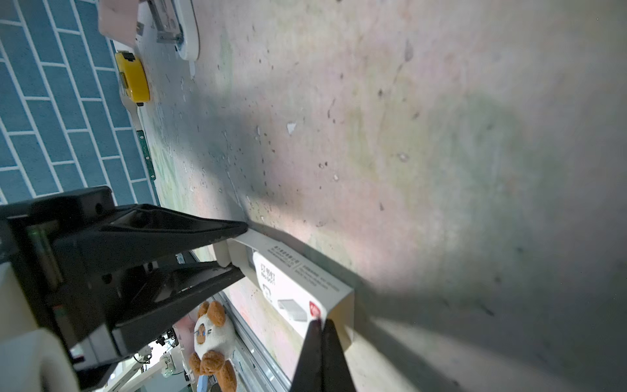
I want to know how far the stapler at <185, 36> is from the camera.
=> 14.2 cm
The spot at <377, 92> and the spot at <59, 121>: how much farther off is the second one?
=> 43.0 cm
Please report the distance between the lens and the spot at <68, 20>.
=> 47.6 cm
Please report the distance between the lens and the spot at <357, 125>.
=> 7.2 cm
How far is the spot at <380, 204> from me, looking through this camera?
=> 7.3 cm
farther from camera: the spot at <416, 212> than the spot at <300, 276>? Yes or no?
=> no
